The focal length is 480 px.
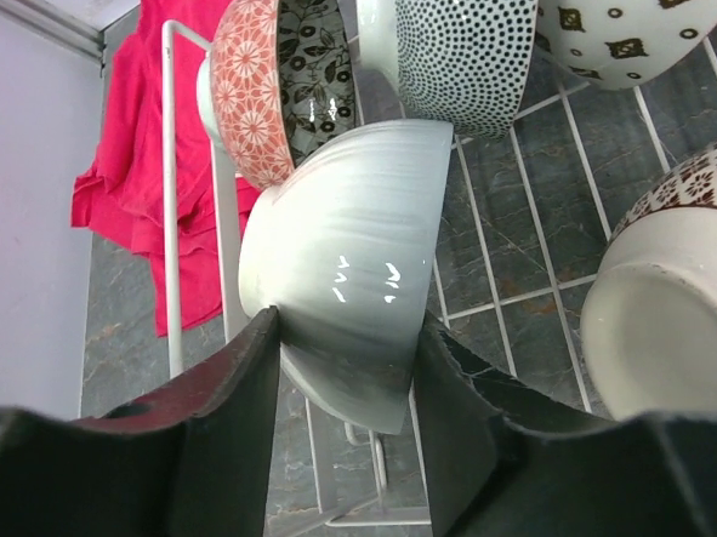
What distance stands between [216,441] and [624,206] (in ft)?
0.743

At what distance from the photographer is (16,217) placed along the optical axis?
0.537 meters

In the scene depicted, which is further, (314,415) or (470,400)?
(314,415)

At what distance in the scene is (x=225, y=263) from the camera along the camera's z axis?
225 millimetres

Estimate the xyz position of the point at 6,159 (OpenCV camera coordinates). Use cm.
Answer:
(-40.6, -12.6, 53.8)

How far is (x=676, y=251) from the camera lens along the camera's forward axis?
11.0 centimetres

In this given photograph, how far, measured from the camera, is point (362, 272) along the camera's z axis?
0.132 m

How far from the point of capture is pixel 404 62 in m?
0.177

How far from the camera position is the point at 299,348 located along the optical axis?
0.146 meters

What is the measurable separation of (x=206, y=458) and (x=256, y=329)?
0.056 metres

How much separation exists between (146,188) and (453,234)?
31.5 centimetres

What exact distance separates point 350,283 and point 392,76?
102 millimetres

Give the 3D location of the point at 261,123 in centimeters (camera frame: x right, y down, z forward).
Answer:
(-3.8, -5.7, 18.6)

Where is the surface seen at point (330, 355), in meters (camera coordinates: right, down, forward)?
(-0.008, 0.026, 0.140)

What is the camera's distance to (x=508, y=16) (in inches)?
5.82

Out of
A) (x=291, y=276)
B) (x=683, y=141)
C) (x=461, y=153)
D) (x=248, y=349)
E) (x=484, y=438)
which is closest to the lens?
(x=484, y=438)

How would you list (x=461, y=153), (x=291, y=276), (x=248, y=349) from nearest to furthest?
(x=248, y=349)
(x=291, y=276)
(x=461, y=153)

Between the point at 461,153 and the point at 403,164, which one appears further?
the point at 461,153

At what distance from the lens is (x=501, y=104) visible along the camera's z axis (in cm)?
17.1

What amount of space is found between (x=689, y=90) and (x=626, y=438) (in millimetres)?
246

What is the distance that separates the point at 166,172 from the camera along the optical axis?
0.675 ft

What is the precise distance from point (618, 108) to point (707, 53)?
4.1cm

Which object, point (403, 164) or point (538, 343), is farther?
point (538, 343)
